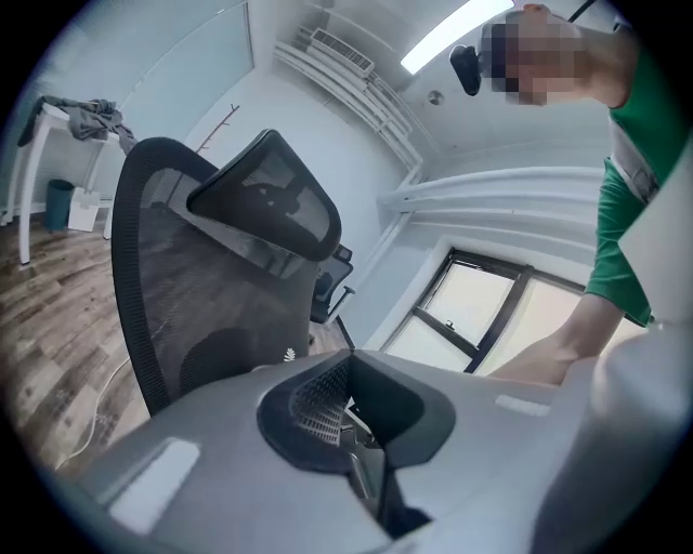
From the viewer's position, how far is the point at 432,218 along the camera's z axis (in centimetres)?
200.6

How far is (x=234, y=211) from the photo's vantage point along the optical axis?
8.33 inches

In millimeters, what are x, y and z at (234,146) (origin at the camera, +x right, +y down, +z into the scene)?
(-1435, -1582, 1490)

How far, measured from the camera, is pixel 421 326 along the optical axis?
67.43 inches

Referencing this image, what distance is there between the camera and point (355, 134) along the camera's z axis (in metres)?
2.051

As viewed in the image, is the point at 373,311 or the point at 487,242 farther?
the point at 373,311

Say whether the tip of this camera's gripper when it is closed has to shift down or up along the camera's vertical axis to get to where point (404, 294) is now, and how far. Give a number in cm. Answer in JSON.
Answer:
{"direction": "down", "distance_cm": 19.6}

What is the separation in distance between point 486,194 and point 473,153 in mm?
1251

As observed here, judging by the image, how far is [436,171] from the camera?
7.366 feet

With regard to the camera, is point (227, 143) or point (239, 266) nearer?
point (239, 266)

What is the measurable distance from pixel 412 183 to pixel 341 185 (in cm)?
107.2

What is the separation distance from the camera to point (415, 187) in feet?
5.420

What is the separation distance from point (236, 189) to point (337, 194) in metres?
2.262

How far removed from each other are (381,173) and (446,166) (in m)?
1.066

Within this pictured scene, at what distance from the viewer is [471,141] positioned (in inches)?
62.21

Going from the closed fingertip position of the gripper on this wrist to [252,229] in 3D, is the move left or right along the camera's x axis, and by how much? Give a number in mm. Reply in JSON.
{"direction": "left", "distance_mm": 188}

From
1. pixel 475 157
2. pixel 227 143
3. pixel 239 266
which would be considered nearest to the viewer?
pixel 239 266

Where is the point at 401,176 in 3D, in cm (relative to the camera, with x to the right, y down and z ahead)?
(88.5, -163.3, 248.5)

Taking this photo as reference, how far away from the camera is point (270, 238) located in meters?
0.325

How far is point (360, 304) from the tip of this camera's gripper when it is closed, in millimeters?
2235

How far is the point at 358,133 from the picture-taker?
2061 mm

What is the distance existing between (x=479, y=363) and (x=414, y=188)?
1.825m

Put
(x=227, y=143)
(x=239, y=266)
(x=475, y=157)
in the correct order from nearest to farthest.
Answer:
(x=239, y=266) → (x=227, y=143) → (x=475, y=157)

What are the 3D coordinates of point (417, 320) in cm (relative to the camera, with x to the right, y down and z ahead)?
(80.1, 56.7, 179.6)

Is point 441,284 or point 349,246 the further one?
point 349,246

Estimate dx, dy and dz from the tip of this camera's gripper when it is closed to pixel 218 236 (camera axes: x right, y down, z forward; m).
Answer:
(-0.223, -0.113, 0.113)

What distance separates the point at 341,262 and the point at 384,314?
77.2 cm
